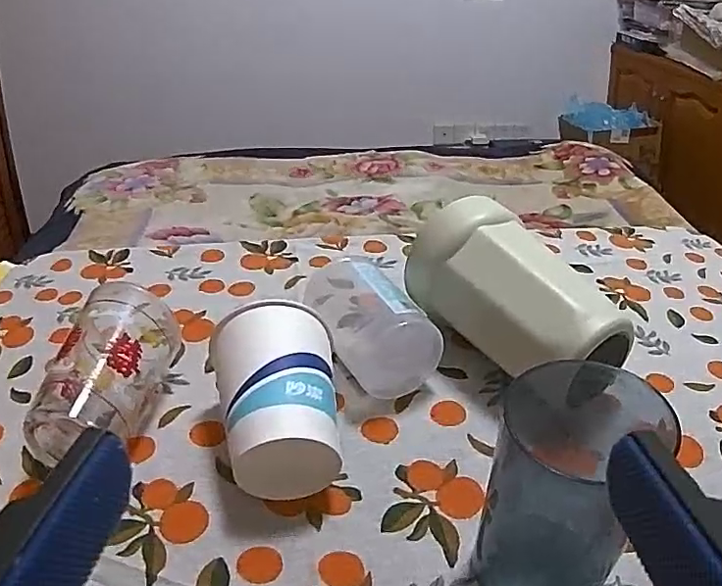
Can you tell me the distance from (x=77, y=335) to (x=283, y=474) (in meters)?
0.136

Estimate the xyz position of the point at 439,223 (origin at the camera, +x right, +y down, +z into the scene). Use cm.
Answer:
(4.9, -4.3, 37.5)

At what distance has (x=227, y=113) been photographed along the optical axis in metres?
2.197

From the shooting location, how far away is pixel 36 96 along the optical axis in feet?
6.663

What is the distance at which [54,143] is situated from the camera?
2141 mm

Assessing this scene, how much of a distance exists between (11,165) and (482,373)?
128.2cm

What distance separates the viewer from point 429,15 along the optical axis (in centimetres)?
210.8

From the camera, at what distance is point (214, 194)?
4.225 feet

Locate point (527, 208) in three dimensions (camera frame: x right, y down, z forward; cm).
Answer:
(36.5, -18.5, 128.2)

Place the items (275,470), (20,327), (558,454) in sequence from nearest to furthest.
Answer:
1. (558,454)
2. (275,470)
3. (20,327)

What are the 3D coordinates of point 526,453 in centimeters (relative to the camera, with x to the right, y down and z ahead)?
(5.4, 5.3, 18.8)

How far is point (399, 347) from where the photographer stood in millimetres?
340

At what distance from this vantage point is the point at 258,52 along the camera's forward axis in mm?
2095

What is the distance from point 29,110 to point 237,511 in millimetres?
2322

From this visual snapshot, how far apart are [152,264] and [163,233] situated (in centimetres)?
65.2

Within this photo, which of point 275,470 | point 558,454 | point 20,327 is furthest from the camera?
point 20,327

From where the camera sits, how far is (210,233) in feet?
3.726

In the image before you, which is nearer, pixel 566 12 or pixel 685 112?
pixel 685 112

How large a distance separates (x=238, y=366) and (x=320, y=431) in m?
0.055

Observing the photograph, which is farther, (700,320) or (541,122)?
(541,122)

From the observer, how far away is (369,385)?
342 millimetres

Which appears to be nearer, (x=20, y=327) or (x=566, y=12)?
(x=20, y=327)

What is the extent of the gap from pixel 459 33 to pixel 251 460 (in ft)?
7.289
